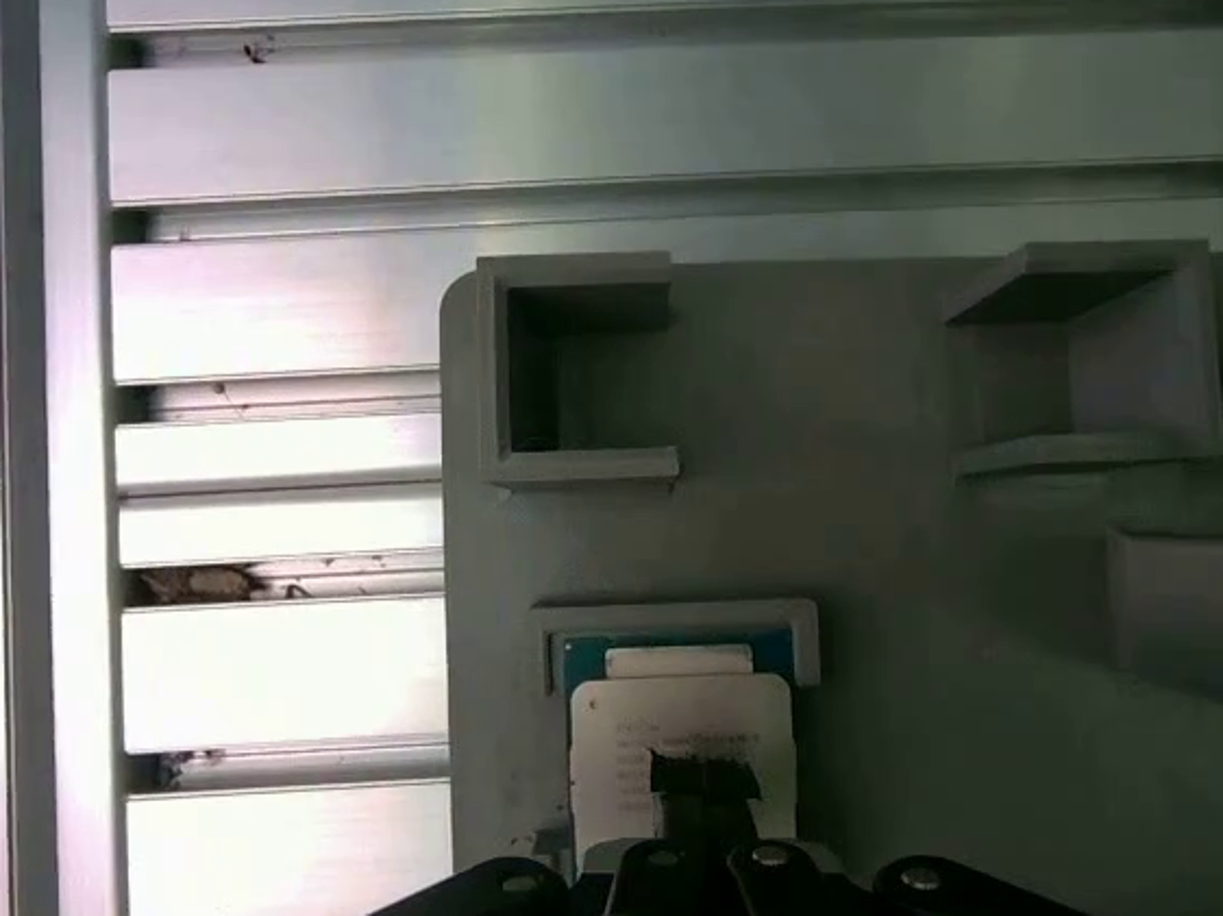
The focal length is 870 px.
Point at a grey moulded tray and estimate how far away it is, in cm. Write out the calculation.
Pixel: (1082, 344)
Endpoints: (957, 364), (1215, 345)
Apparent span = √((1215 − 957)² + (364 − 345)²) = 259 px
Real span ≈ 4.9 cm
Distance from the camera = focal length × real span ÷ apparent span = 870 × 4.9 ÷ 259 = 16.5 cm
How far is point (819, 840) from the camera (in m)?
0.179
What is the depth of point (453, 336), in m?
0.182
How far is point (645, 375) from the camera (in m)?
0.182
